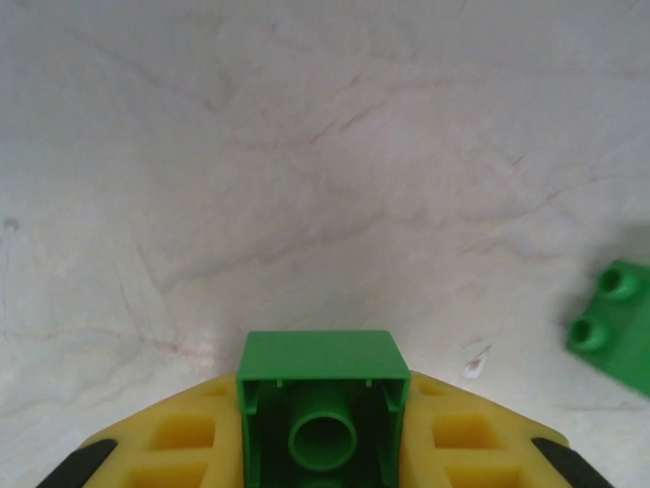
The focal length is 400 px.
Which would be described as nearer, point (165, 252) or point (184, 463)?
point (184, 463)

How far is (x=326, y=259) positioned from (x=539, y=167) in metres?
0.065

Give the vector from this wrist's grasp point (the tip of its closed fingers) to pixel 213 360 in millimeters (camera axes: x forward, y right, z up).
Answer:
(22, -31, 2)

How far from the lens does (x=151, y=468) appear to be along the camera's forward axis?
0.057 metres

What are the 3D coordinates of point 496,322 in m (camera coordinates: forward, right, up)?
(0.117, 0.052, -0.023)

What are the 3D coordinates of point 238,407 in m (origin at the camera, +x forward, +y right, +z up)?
(0.073, -0.015, -0.030)

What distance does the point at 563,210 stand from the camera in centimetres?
11.3

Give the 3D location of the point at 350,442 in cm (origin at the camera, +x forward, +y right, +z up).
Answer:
(7.5, 0.6, -3.7)

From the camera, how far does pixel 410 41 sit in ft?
0.343

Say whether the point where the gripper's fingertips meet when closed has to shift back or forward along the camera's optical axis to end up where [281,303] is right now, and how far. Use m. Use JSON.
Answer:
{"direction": "forward", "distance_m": 0.020}

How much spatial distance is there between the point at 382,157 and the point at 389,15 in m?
0.036

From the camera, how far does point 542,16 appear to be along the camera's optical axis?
10.5 cm

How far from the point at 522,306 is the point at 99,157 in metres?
0.126

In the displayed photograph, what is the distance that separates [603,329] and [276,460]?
9.3 centimetres

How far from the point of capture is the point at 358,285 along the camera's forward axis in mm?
114

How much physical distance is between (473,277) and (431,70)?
58mm

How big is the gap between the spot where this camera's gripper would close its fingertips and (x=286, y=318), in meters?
0.027

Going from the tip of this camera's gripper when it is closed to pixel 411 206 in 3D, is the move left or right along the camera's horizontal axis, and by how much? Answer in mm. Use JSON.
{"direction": "right", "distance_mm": 25}

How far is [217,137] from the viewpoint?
106 millimetres

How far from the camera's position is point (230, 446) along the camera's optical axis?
0.060 meters

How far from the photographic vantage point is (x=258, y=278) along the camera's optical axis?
11.2cm

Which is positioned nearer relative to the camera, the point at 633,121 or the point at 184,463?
the point at 184,463

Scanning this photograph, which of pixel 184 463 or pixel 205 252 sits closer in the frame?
pixel 184 463

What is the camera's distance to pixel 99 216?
10.7 cm

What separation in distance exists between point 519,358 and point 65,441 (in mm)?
137
